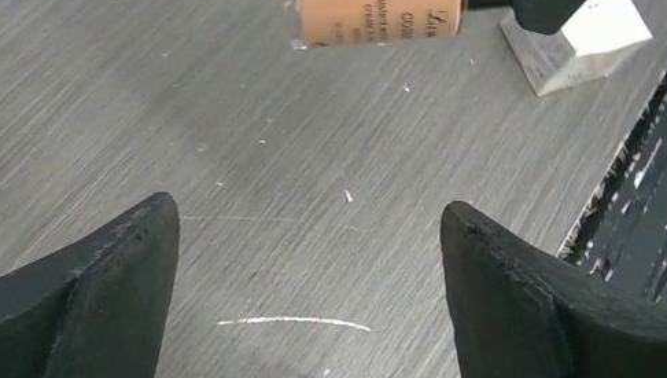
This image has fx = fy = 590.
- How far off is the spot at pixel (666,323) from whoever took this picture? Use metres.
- Around 0.072 metres
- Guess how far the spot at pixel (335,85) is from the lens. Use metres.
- Around 0.355 metres
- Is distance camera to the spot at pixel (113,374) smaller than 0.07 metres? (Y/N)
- N
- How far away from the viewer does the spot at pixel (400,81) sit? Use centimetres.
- Around 36.3 centimetres
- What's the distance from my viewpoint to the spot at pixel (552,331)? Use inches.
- Around 3.2 inches
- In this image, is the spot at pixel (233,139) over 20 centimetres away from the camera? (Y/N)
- Y
